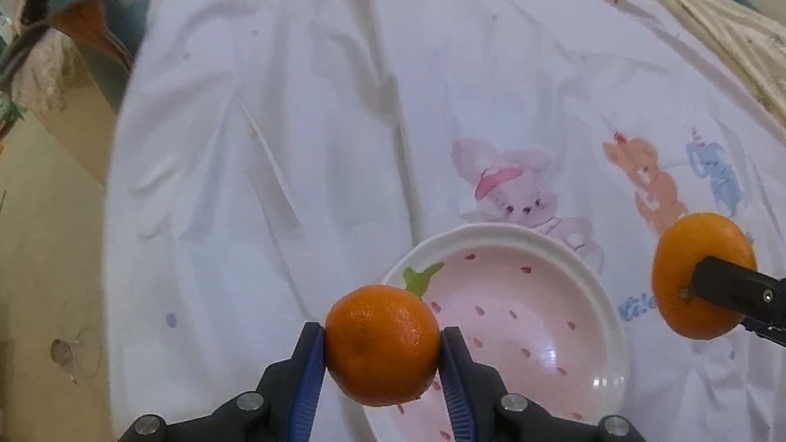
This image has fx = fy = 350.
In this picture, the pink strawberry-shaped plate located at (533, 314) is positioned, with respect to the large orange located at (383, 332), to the right.
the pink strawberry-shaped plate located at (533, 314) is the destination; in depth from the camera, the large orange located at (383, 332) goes farther
